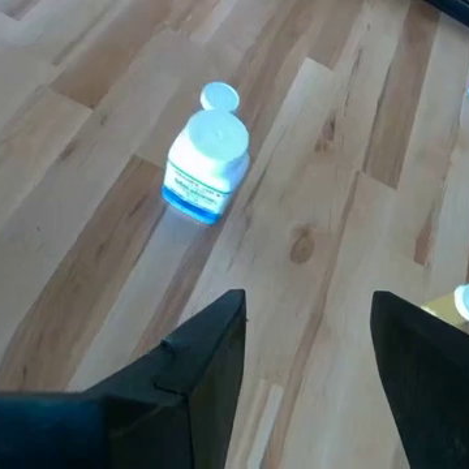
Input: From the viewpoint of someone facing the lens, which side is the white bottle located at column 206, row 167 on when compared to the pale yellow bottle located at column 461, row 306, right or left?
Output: right
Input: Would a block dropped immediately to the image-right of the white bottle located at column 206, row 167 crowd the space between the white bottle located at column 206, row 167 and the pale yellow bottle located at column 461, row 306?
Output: yes
